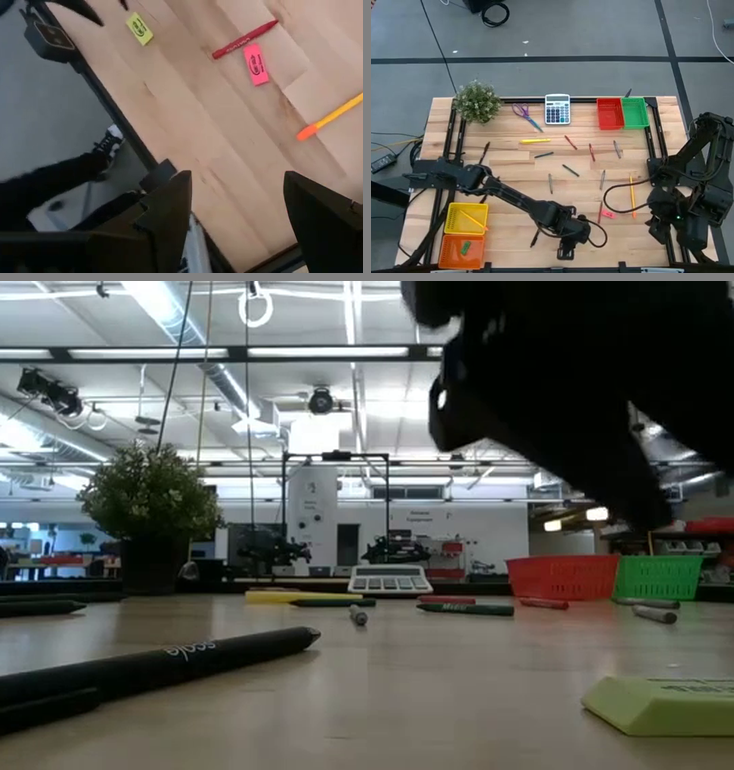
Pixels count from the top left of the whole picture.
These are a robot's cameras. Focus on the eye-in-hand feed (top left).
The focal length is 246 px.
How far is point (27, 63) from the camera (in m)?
1.451
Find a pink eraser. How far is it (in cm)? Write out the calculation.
Location: (256, 63)
Opposite edges: (249, 44), (262, 84)
Size in the image = √((262 − 249)² + (84 − 44)²) = 42 px
Real size ≈ 5.0 cm
Depth = focal length × real size ÷ size in the image = 246 × 5.0 ÷ 42 = 29.3 cm
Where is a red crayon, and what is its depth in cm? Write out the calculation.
Location: (244, 40)
Opposite edges: (212, 57), (278, 20)
Size in the image = √((278 − 212)² + (57 − 20)²) = 76 px
Real size ≈ 8.9 cm
Depth = focal length × real size ÷ size in the image = 246 × 8.9 ÷ 76 = 28.8 cm
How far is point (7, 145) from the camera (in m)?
1.559
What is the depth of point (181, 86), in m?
0.333
